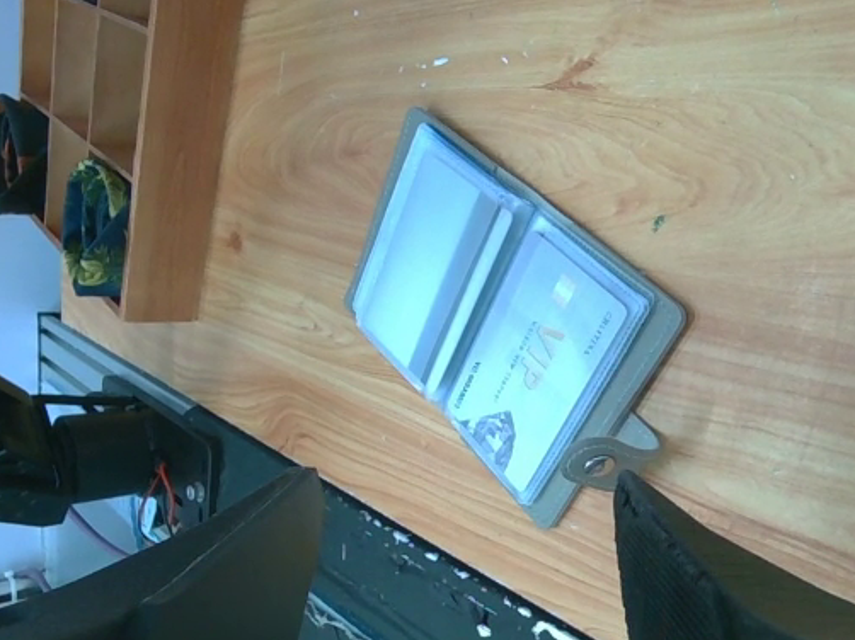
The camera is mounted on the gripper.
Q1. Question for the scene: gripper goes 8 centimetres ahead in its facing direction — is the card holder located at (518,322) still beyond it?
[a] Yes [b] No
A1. a

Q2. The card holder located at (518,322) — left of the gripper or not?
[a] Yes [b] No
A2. b

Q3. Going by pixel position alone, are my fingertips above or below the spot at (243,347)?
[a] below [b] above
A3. a

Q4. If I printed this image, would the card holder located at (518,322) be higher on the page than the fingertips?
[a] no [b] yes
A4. b

